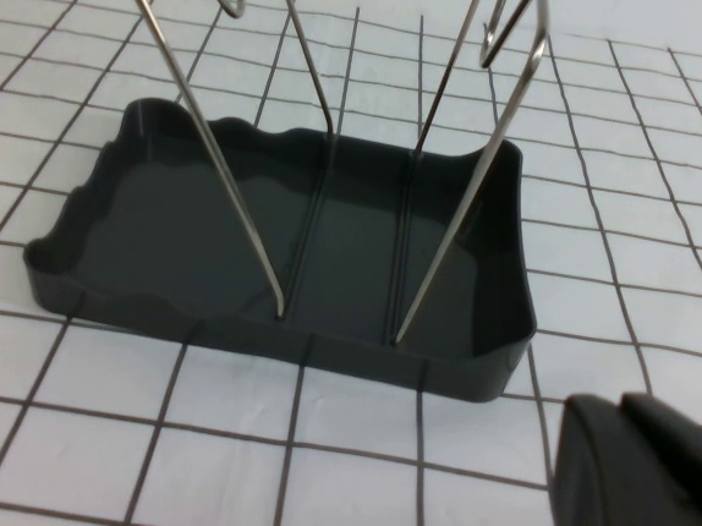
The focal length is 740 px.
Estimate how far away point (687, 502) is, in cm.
8.5
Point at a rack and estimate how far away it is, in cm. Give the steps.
Location: (225, 234)
Opposite edges: (102, 152), (519, 170)
Span in the image = √((519 - 102)² + (170 - 152)²) = 417 px
True span ≈ 22.9 cm
Distance from the camera = focal length × true span / span in the image = 740 × 22.9 / 417 = 40.6 cm
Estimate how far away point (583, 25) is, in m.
0.608
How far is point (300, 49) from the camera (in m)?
0.531
